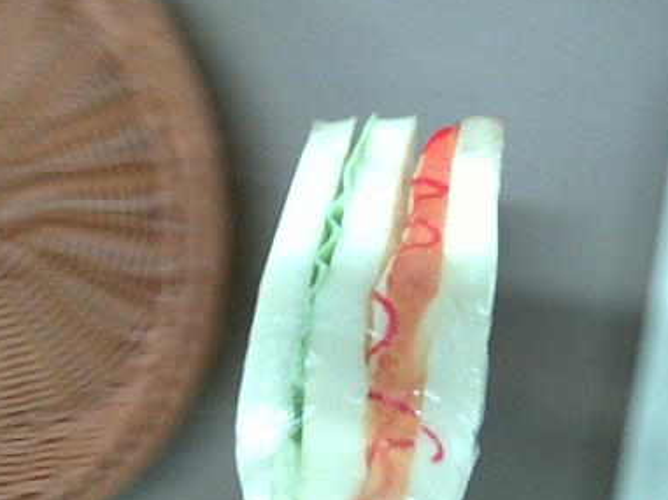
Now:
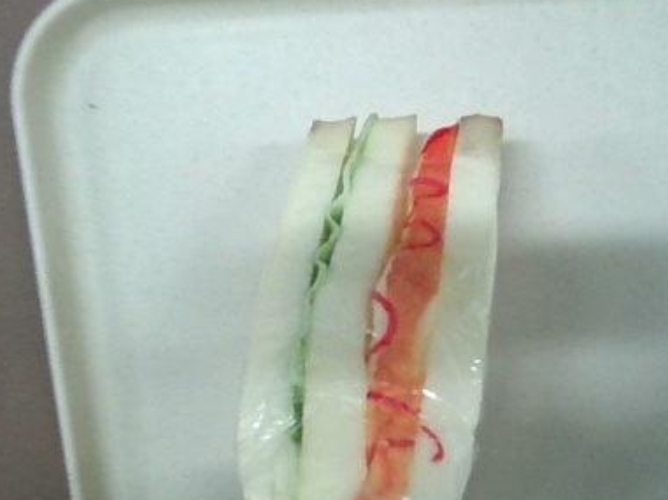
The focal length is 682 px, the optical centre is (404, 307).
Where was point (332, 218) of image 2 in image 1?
moved
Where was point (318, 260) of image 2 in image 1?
moved
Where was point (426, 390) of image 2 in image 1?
moved
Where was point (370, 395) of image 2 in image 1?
moved
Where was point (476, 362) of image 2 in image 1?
moved
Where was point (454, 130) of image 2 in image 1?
moved
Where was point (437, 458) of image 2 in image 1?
moved
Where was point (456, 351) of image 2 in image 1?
moved
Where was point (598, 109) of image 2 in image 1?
out of view
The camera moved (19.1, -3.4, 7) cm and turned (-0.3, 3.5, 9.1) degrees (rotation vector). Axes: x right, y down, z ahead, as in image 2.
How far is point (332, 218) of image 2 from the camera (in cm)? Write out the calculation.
Match in image 1: it moved, so can't triangulate
Depth ≈ 15.6 cm
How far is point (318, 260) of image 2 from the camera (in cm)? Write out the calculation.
Match in image 1: it moved, so can't triangulate
Depth ≈ 15.0 cm
